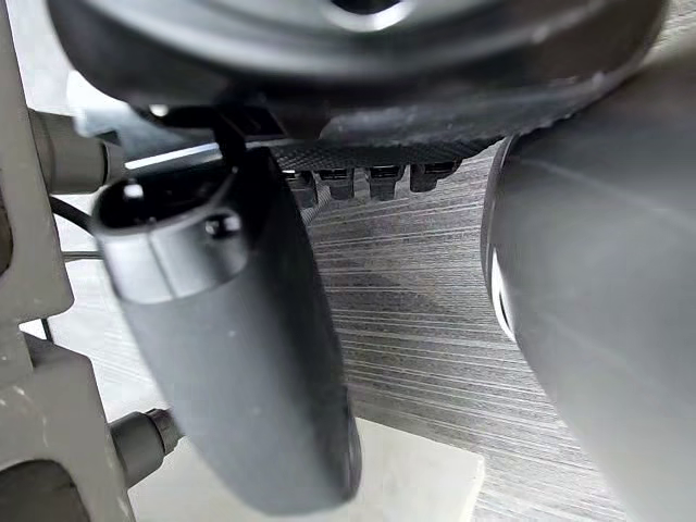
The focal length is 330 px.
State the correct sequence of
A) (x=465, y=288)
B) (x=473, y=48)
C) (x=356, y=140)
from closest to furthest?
(x=473, y=48), (x=356, y=140), (x=465, y=288)

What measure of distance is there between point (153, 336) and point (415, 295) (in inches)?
26.55

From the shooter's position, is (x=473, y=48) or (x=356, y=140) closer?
(x=473, y=48)

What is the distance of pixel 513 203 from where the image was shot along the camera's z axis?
0.066 metres

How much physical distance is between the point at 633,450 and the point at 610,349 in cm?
3.3

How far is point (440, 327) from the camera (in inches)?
26.87

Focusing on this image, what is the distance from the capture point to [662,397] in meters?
0.072

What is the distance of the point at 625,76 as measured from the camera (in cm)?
4.5

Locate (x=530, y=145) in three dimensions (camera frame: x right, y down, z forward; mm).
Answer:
(35, -24, 66)

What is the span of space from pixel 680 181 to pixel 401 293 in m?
0.663

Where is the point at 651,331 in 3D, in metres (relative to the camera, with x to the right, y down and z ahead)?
(0.060, 0.013, 0.066)

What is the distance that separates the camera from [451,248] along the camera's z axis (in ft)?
2.087

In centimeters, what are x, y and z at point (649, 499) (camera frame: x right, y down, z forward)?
(7.5, 5.9, 8.1)

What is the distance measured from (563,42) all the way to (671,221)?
0.030 metres

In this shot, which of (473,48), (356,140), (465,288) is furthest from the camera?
(465,288)

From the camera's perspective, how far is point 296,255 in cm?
5.5

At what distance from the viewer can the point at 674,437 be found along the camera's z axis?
0.245 ft

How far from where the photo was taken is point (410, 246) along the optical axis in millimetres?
681

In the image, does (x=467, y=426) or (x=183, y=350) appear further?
(x=467, y=426)

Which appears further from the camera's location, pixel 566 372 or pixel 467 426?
pixel 467 426

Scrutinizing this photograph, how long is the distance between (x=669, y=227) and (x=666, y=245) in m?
0.013

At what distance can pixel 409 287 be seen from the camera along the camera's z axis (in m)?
0.702

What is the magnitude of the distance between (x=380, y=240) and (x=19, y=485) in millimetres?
614
